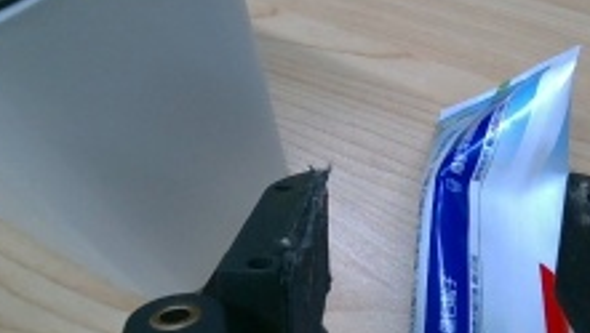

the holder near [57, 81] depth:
4.5 inches
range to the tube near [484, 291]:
5.5 inches
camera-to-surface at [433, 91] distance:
8.8 inches
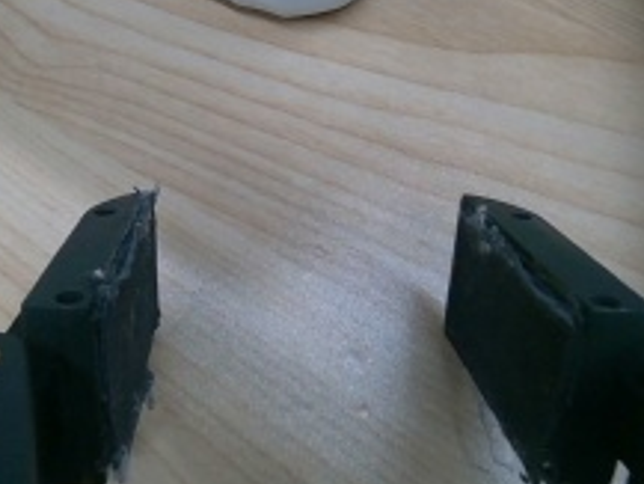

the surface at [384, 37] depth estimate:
5.7 inches
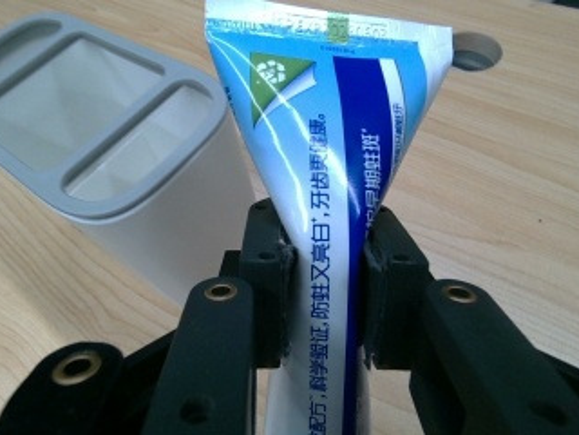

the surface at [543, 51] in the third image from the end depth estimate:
8.9 inches
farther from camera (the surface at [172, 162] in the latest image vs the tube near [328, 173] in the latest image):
the surface at [172, 162] in the latest image
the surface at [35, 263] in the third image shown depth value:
10.2 inches
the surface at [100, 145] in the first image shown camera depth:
5.1 inches
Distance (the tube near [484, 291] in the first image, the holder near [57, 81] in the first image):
4.1 inches
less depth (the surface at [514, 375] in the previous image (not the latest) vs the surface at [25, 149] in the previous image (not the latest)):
the surface at [514, 375] in the previous image (not the latest)
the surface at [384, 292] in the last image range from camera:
2.9 inches
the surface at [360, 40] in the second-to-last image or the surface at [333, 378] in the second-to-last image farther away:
the surface at [360, 40] in the second-to-last image
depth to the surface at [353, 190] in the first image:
8.0 inches
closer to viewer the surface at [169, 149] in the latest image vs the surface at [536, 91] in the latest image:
the surface at [169, 149] in the latest image
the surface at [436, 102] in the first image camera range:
8.6 inches
